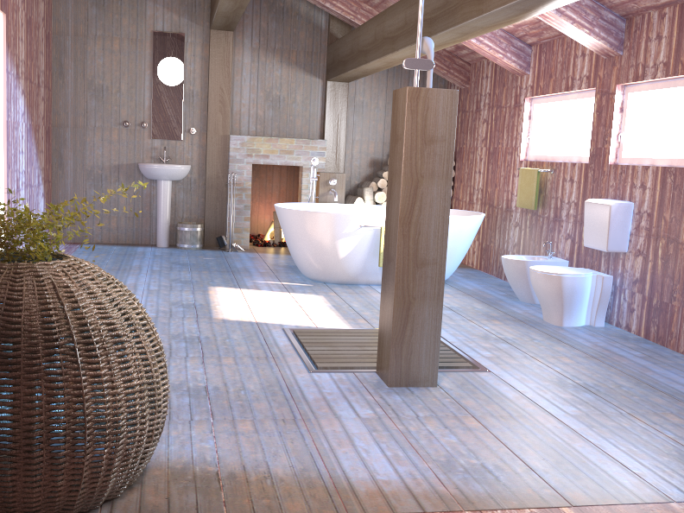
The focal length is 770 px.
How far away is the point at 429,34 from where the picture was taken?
5.39 m

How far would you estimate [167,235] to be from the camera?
28.3ft

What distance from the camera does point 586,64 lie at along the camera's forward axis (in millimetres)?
6142

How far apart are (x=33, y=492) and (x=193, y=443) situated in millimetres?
856

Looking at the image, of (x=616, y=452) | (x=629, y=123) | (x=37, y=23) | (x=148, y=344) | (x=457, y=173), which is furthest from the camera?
(x=457, y=173)

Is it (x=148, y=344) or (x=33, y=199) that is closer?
(x=148, y=344)

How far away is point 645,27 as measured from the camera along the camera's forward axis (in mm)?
5384

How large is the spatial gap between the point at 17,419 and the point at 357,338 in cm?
286

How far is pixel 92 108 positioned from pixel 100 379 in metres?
6.88

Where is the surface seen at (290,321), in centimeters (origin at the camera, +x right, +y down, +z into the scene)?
(-35, 44, 520)

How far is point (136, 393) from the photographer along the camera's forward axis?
7.78 feet

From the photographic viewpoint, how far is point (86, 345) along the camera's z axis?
7.42 ft

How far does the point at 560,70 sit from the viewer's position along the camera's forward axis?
6557 mm

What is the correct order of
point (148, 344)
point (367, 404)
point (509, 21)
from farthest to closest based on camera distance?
point (509, 21)
point (367, 404)
point (148, 344)

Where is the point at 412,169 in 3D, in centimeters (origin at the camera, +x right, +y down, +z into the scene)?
(34, -42, 371)

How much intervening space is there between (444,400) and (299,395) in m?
0.70

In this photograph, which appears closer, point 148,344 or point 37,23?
point 148,344

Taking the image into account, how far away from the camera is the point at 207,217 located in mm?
8836

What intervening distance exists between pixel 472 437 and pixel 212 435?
108 centimetres

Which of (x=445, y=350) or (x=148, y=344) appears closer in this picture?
(x=148, y=344)

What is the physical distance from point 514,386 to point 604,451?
861mm

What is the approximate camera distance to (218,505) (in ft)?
8.08

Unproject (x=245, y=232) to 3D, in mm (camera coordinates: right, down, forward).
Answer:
(-1118, -276, 8847)
